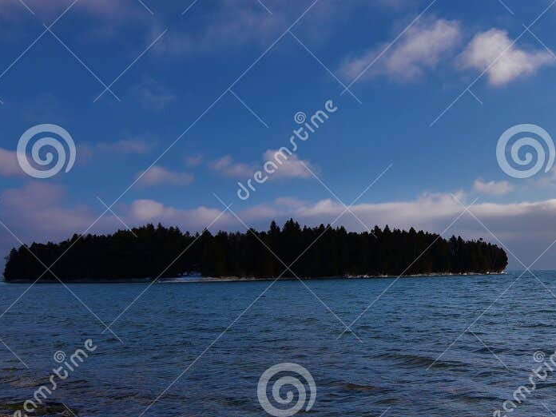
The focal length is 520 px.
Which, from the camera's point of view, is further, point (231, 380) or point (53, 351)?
point (53, 351)

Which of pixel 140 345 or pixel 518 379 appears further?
pixel 140 345

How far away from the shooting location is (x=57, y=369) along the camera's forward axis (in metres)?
23.2

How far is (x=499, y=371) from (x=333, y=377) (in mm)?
6284

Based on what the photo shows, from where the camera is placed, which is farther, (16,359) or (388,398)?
(16,359)

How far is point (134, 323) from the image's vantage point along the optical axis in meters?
46.6

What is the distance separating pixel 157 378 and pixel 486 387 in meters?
12.1

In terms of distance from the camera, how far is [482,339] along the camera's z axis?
1047 inches

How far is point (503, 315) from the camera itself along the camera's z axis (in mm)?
40572

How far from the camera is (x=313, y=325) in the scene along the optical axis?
38.6 meters

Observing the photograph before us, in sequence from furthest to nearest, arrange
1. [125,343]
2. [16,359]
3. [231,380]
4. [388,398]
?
[125,343], [16,359], [231,380], [388,398]

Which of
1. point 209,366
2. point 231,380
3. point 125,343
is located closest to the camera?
point 231,380

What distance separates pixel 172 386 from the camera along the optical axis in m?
18.6

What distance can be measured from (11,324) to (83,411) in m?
34.6

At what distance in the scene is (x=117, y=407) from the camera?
52.8 ft

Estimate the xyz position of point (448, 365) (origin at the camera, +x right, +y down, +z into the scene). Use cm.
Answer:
(677, 630, 1954)

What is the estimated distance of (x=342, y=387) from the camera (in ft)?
54.9

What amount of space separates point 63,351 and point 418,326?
2077 centimetres

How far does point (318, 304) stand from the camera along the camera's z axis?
62479mm

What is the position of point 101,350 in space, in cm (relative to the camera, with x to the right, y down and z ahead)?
(-882, 759, 2937)

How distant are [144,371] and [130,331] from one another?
733 inches

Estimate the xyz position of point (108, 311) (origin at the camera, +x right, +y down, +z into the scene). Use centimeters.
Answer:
(-1727, 1153, 6063)

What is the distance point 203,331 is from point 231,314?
51.0 feet
